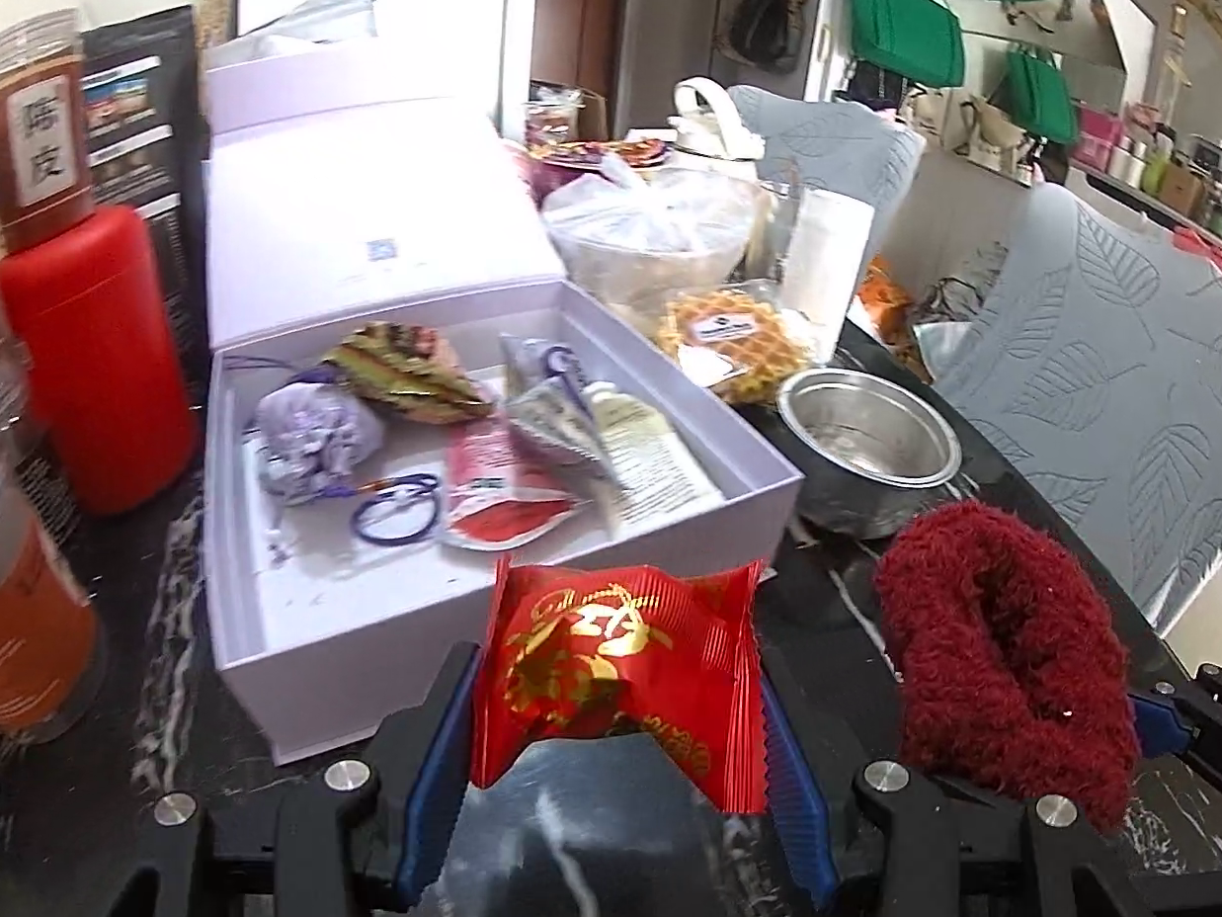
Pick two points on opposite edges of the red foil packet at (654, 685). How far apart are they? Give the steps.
True size ≈ 5.2 cm
Edges: (475, 684), (761, 687)
Apparent size = √((761 − 475)² + (687 − 684)²) = 286 px
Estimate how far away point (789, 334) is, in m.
0.356
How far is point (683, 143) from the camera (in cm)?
50.6
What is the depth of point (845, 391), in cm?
31.5
